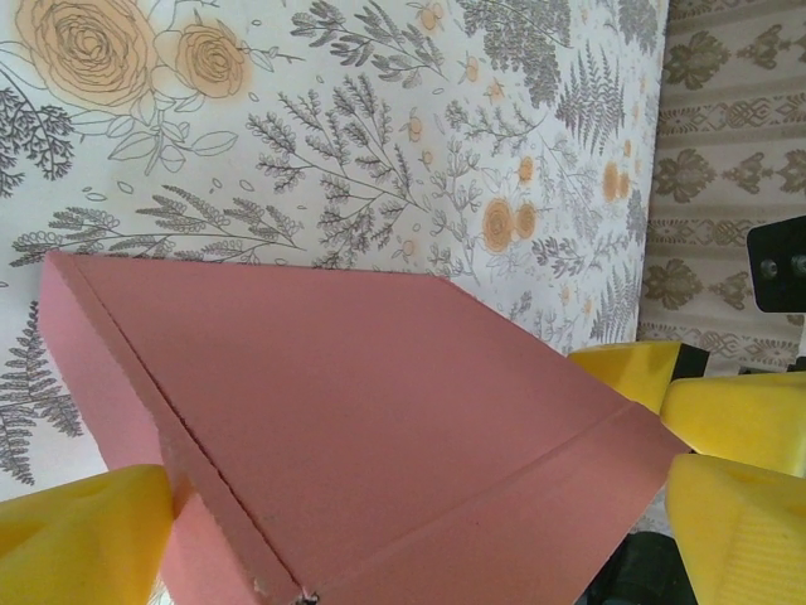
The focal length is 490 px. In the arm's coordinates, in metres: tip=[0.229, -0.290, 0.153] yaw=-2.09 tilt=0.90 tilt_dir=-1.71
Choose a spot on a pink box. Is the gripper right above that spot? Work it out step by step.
Pink box: at (368, 440)
Where the gripper would land: (348, 453)
Offset right in the image ≈ 0.010 m
Offset up in the image ≈ -0.002 m
Image right, in the arm's axes = (cos(yaw), sin(yaw)) = (cos(-2.09), sin(-2.09)) = (-0.496, -0.868)
Image up, in the arm's axes = (-sin(yaw), cos(yaw)) = (0.868, -0.496)
Move = offset right × image right + offset up × image up = 0.010 × (-0.496, -0.868) + (-0.002) × (0.868, -0.496) = (-0.007, -0.008) m
New position = tip + move = (0.229, -0.290) + (-0.007, -0.008) = (0.222, -0.298) m
Distance to move = √((-0.007)² + (-0.008)²) = 0.011 m
Lined up (within 0.02 m)? 0.011 < 0.02, so yes
